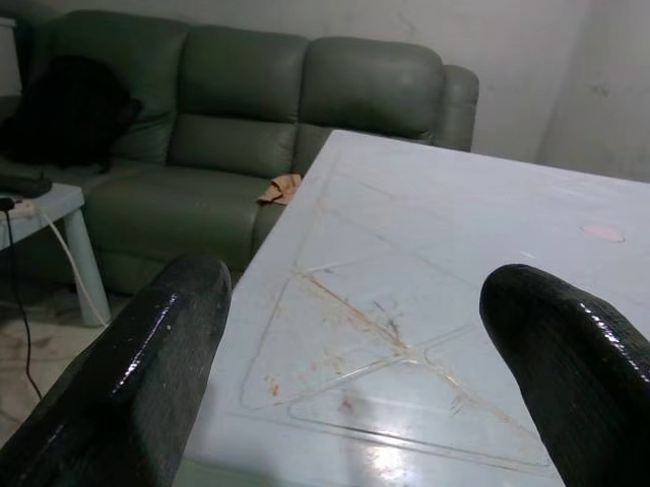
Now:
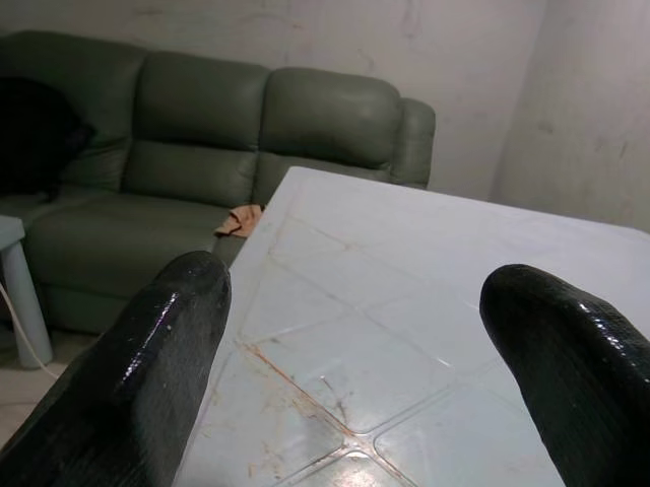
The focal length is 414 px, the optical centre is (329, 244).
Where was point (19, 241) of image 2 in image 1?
[80, 208]
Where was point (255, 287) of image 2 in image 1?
[306, 228]
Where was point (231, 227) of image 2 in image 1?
[272, 195]
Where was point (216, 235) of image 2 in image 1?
[259, 203]
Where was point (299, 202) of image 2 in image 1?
[342, 161]
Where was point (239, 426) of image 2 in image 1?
[300, 334]
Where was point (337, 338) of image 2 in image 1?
[387, 271]
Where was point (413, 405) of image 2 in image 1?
[462, 326]
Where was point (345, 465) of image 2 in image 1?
[399, 369]
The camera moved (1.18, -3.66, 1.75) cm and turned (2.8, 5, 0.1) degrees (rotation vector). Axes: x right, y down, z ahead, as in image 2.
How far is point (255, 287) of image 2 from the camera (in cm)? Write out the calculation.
In image 1: (306, 228)
Lens distortion: small
With the camera's turn undone = (306, 228) rotated by (-2.8, -5, -0.1) degrees = (270, 248)
Parallax in y = 248 − 287 = -39 px
Pixels from centre = 248 − 244 = 4 px
Depth = (focal length × move down − pixels from centre × move ahead) / parallax = (414 × (-3.66) − 4 × 1.75) / (-39) = (-1515.24 − 7) / (-39) = -1522.24 / (-39) = 39.0 cm
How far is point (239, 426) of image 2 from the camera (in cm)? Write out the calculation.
In image 1: (300, 334)
Lens distortion: small
With the camera's turn undone = (300, 334) rotated by (-2.8, -5, -0.1) degrees = (263, 357)
Parallax in y = 357 − 426 = -69 px
Pixels from centre = 357 − 244 = 113 px
Depth = (focal length × move down − pixels from centre × move ahead) / parallax = (414 × (-3.66) − 113 × 1.75) / (-69) = (-1515.24 − 197.75) / (-69) = -1712.99 / (-69) = 24.8 cm
